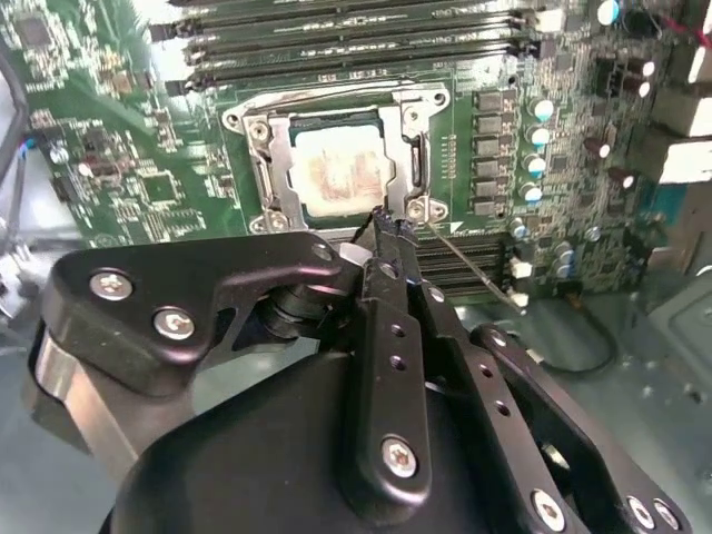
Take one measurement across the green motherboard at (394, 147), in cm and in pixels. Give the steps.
True span ~ 28.1 cm
Endpoints: (39, 147), (629, 147)
Span in pixels = 629 - 39 = 590 px
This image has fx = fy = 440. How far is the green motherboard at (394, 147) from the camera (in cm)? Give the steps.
Depth = focal length * true span / span in pixels = 440 * 28.1 / 590 = 21.0 cm
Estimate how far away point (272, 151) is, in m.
0.203
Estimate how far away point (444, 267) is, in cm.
24.3
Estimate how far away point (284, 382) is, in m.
0.075
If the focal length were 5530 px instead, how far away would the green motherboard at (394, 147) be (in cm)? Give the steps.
Depth = focal length * true span / span in pixels = 5530 * 28.1 / 590 = 263.4 cm
